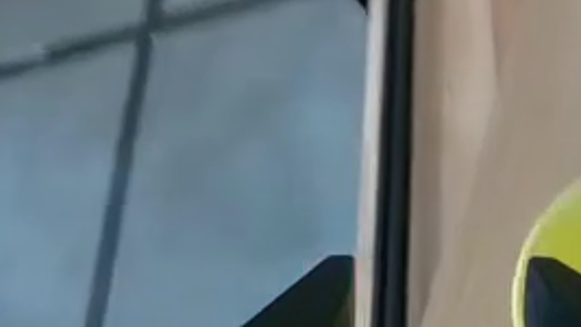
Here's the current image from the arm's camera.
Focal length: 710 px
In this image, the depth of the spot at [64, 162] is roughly 2.3 metres.
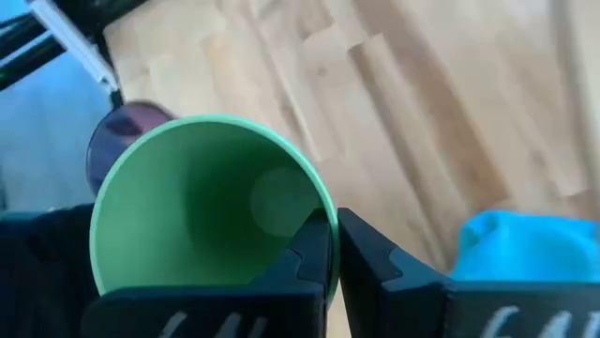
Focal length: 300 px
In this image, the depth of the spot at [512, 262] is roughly 0.3 metres.
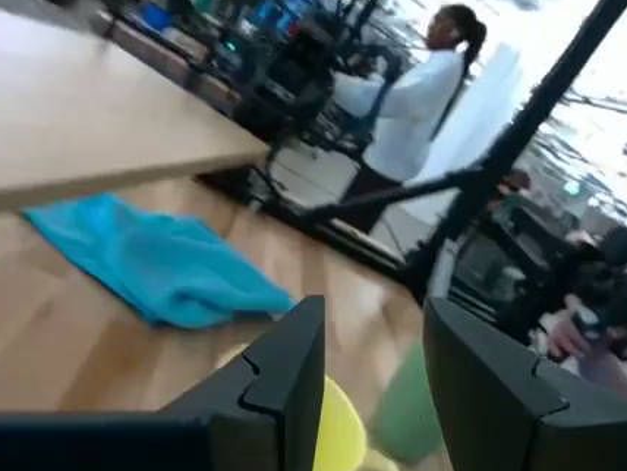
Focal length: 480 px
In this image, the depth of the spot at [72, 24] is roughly 5.1 metres.
